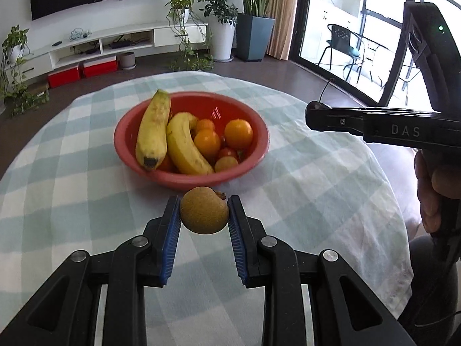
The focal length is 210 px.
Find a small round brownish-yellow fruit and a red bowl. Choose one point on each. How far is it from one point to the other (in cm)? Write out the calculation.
Small round brownish-yellow fruit: pixel (204, 214), depth ~ 10.6 cm
Red bowl: pixel (190, 181), depth ~ 19.4 cm
Offset in the image plane ~ 1.4 cm
Depth offset = 19.4 - 10.6 = 8.8 cm
Distance = sqrt(offset in the image plane**2 + depth offset**2) = sqrt(1.4**2 + 8.8**2) = 8.9 cm
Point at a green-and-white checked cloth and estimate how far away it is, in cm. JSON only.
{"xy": [59, 176], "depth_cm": 25.5}
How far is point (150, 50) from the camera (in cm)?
203.2
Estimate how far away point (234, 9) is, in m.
1.730
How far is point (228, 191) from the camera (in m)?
0.258
